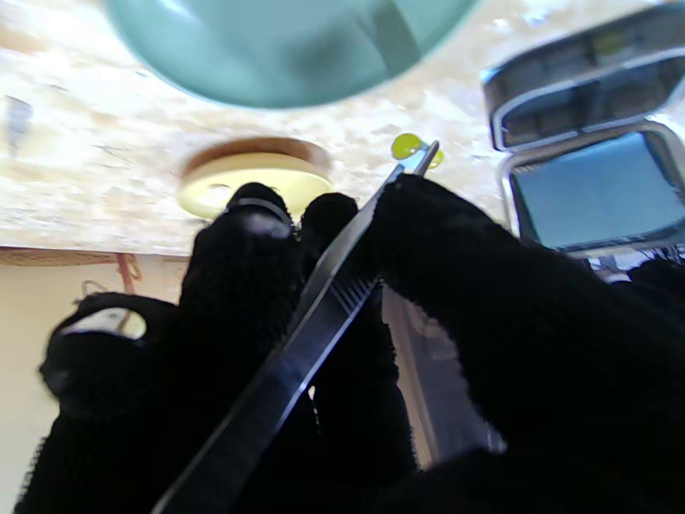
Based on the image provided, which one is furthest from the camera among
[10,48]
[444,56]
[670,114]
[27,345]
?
[27,345]

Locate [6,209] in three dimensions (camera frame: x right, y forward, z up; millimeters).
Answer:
(-254, 261, 36)

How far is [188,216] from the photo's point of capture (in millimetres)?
336

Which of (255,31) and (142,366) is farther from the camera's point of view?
(255,31)

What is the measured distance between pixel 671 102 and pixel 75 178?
316mm

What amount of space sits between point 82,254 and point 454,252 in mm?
459

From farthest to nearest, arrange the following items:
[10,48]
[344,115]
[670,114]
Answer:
[670,114], [344,115], [10,48]

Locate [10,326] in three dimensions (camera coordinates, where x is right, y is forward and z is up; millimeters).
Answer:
(-325, 339, -69)

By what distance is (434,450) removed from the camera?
719 mm

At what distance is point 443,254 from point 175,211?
291 millimetres

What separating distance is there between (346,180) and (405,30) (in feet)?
0.579

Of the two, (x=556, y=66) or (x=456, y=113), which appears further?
(x=456, y=113)

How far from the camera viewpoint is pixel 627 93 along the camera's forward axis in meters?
0.193

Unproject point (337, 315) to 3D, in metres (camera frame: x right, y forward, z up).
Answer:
(-0.002, 0.093, -0.014)

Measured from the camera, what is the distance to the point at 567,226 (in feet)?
0.682

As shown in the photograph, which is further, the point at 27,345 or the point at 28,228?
the point at 27,345

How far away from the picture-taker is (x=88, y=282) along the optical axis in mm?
406

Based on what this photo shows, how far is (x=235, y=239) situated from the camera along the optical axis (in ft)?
0.252

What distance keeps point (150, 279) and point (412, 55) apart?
0.427 meters

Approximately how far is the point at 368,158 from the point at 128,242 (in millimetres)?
289

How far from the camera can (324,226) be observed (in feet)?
0.354

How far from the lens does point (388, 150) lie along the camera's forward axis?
25.5cm

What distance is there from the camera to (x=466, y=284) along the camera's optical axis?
2.86 inches
